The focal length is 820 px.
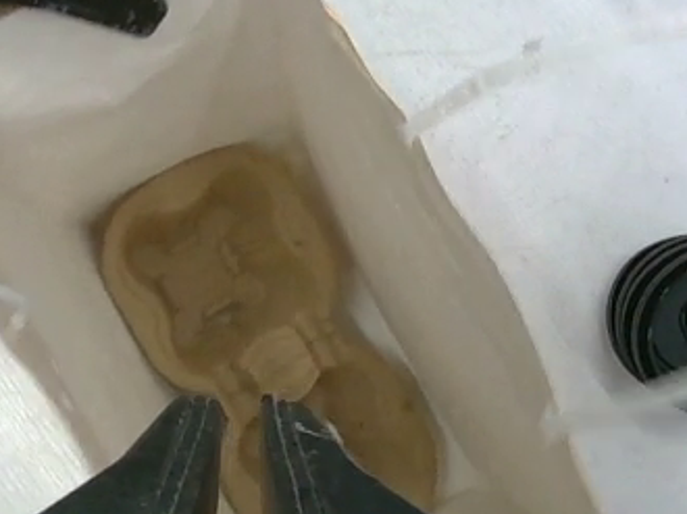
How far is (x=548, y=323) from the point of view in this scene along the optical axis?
48.3 cm

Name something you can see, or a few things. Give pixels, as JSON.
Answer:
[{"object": "brown pulp carrier", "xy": [246, 317]}]

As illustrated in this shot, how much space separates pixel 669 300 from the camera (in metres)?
0.435

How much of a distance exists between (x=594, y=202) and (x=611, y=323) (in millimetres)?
74

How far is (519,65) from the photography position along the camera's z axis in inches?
19.99

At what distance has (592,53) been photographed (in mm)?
514

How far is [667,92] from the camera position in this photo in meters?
0.514

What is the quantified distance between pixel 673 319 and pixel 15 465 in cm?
36.3

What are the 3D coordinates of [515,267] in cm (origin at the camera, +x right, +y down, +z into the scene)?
(9.7, 0.6, 48.8)

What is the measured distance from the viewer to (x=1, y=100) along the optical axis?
0.216m

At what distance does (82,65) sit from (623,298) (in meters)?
0.328

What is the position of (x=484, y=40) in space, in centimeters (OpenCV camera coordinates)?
(8.3, -13.0, 51.0)

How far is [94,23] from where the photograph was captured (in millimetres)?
212

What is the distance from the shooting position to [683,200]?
50.4 centimetres

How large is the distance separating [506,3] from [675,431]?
269mm
